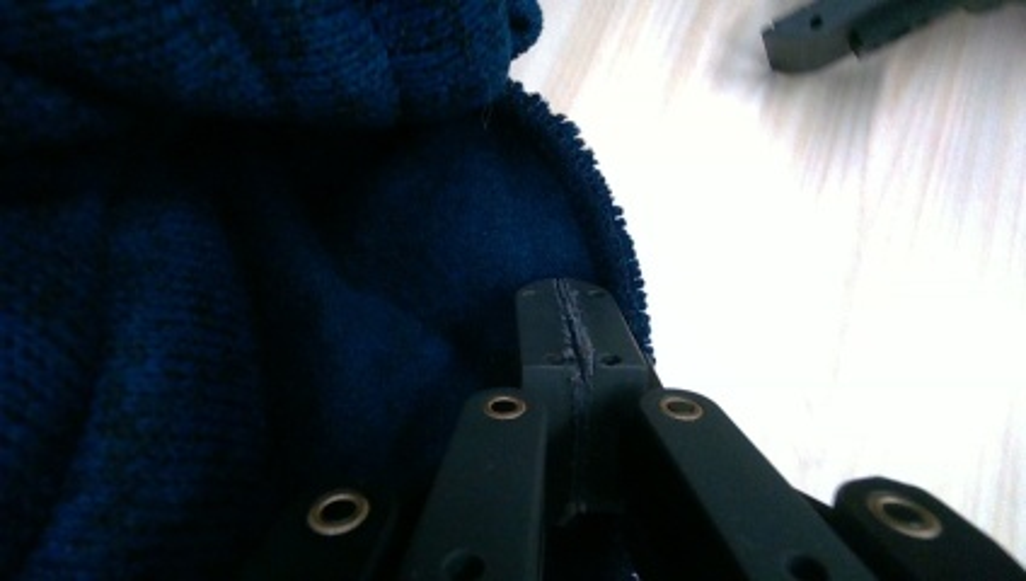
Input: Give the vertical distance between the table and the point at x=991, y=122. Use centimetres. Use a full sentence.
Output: Measured up from the table, the point at x=991, y=122 is at 0.0 cm.
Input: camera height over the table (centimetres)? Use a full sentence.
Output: The lens's height over the table is 11.6 cm.
